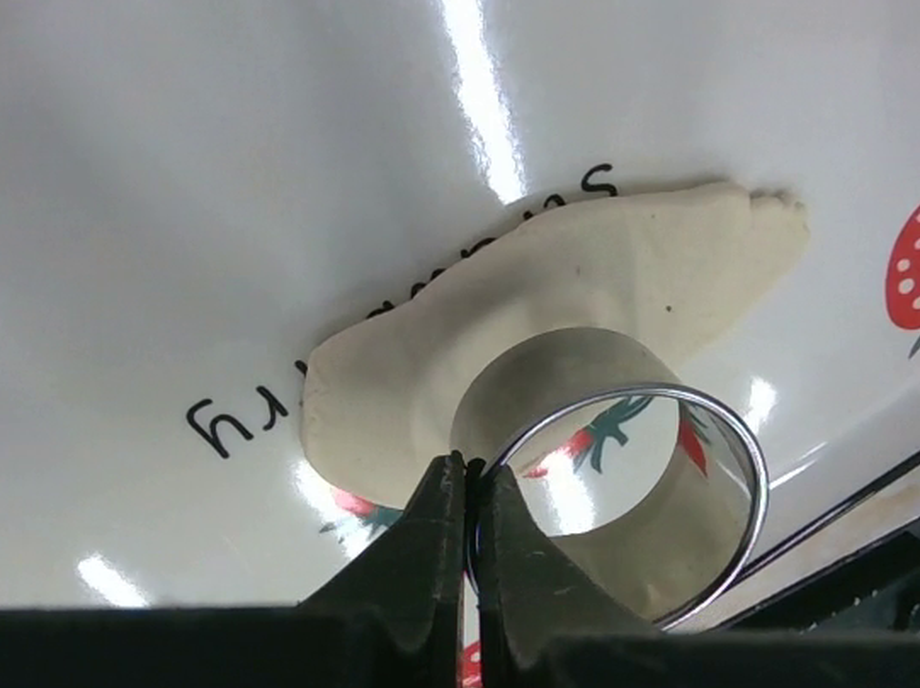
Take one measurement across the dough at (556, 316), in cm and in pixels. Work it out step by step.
Physical size ≈ 13.3 cm
Edge pixels: (303, 445), (788, 199)
Apparent size = √((788 − 303)² + (445 − 199)²) = 544 px
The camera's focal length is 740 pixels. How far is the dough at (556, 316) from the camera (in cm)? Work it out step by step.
Depth = focal length × physical size / apparent size = 740 × 13.3 / 544 = 18.1 cm
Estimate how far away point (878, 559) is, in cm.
32.7
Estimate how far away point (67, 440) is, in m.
0.150
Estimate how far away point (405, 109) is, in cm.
13.8
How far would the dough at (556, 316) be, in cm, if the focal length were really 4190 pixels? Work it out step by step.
Depth = focal length × physical size / apparent size = 4190 × 13.3 / 544 = 102.4 cm
